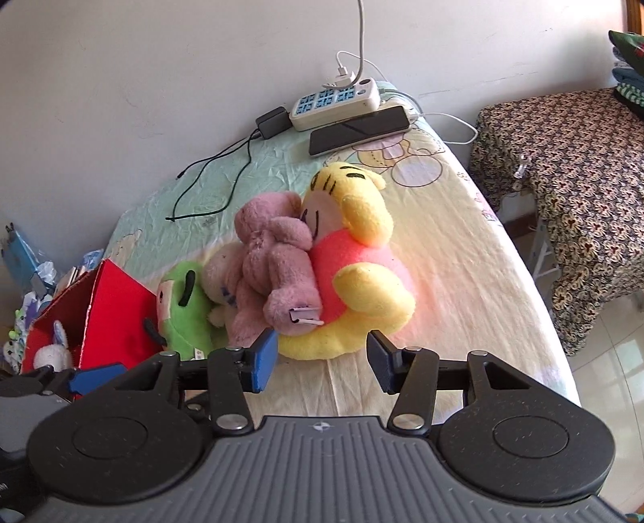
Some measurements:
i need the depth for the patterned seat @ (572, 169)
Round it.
Somewhere near 39 centimetres.
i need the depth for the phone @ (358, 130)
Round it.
Somewhere near 44 centimetres.
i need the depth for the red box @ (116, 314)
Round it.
Somewhere near 28 centimetres.
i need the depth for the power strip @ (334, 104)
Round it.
Somewhere near 47 centimetres.
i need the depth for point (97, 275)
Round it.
Somewhere near 28 centimetres.
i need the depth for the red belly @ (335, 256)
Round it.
Somewhere near 23 centimetres.
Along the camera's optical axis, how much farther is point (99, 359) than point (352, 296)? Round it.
Approximately 5 centimetres.
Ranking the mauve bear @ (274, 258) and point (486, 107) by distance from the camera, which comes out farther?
It would be point (486, 107).
